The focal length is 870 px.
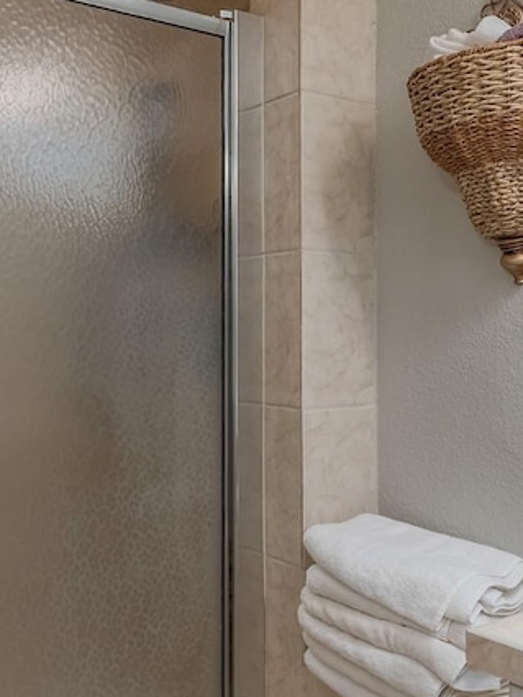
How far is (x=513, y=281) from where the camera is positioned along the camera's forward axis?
58.9 inches

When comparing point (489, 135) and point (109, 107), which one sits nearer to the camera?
point (489, 135)

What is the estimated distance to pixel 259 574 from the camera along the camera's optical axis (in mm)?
1745

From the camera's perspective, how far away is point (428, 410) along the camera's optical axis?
166 cm

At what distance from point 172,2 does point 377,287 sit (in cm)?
90

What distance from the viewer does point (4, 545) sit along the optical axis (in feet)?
4.74

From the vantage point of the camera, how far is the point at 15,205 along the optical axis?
1.48 meters

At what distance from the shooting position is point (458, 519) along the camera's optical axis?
1592 mm

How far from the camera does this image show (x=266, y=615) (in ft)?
5.72

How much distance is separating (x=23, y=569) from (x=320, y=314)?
0.73 meters

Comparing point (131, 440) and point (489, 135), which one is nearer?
point (489, 135)

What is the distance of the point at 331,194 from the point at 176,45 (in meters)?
0.41

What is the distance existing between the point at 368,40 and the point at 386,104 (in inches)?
5.4

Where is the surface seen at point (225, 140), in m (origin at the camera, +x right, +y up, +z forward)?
(-0.07, 0.41, 1.77)

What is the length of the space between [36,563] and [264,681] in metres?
0.57

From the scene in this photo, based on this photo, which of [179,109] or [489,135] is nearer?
[489,135]

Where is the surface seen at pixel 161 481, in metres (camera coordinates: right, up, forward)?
(-0.19, -0.26, 1.64)

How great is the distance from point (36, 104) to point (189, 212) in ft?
1.13

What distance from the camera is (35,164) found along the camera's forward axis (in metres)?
1.51

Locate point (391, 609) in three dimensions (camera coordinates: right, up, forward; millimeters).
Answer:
(204, -412, 1338)

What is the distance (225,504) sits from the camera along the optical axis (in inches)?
68.3
